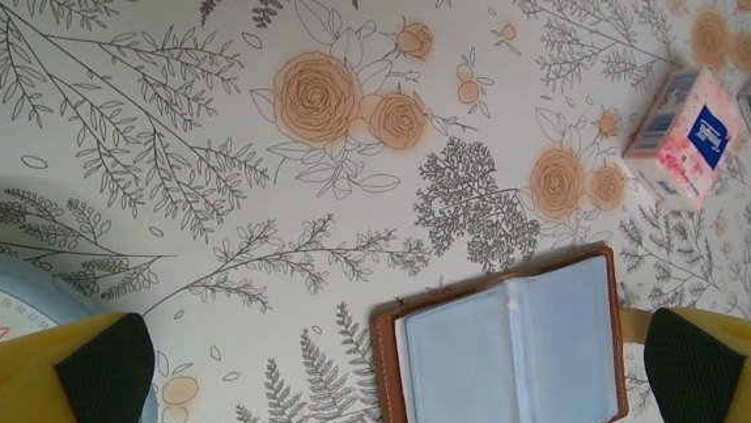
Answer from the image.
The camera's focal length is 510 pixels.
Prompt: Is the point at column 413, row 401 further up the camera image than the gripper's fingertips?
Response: no

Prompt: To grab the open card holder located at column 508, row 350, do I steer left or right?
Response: right

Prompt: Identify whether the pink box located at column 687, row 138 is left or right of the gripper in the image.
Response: right

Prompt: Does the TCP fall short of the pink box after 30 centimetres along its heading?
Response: no

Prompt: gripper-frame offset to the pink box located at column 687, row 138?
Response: right by 17.3 centimetres, down by 5.3 centimetres, forward by 20.0 centimetres

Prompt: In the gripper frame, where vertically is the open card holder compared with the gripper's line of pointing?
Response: down by 13.3 centimetres

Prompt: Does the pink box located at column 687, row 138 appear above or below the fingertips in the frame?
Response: above

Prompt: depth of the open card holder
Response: around 25.8 centimetres

